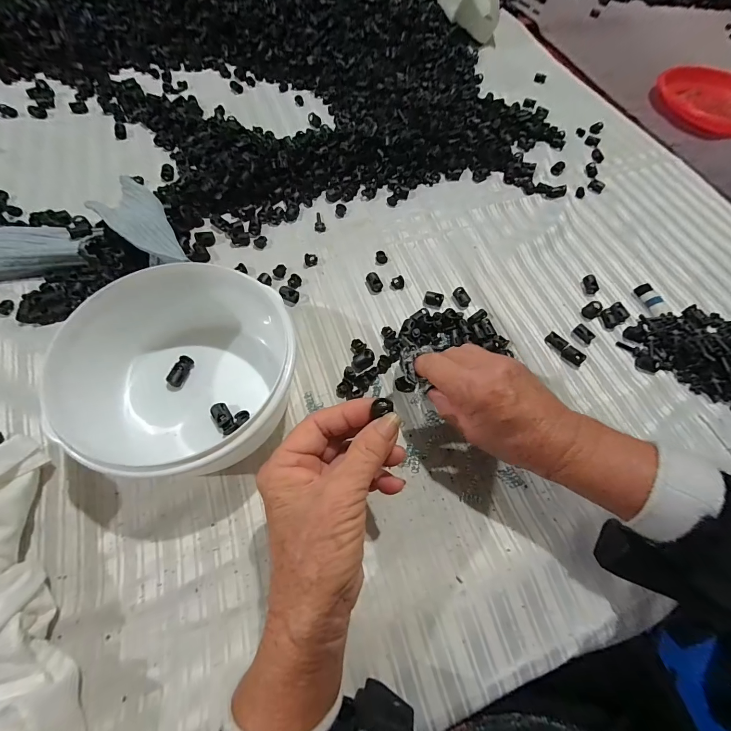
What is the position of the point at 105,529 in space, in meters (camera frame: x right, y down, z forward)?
(-0.187, 0.118, 0.250)

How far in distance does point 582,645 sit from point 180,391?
35.6cm

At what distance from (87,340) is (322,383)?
178mm

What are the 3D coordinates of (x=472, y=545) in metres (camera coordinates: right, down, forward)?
(0.081, 0.135, 0.261)

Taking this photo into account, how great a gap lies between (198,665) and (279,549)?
4.89 inches

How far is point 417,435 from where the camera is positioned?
30.2 cm

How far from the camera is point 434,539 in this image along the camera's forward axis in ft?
0.863

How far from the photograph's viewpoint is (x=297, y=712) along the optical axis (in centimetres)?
16.0

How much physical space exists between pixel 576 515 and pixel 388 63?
66.4 cm

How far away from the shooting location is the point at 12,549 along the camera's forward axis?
0.227 m

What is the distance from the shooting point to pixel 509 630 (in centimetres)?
23.7

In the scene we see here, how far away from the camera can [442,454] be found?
29.6cm

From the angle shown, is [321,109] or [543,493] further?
[321,109]

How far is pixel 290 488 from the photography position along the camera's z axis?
0.188 metres

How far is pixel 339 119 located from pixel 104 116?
322mm

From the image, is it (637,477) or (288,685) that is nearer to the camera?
(288,685)

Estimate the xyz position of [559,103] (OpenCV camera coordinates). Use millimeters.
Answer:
(314, -426, 564)

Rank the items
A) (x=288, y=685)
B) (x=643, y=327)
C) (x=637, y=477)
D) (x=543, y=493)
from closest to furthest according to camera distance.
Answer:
(x=288, y=685) → (x=637, y=477) → (x=543, y=493) → (x=643, y=327)

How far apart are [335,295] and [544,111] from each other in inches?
19.25

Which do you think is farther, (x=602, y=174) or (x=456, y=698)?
(x=602, y=174)

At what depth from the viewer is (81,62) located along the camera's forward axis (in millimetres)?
515

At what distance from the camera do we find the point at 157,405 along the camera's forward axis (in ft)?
0.948

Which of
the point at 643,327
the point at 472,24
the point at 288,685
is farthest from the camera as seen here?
the point at 472,24
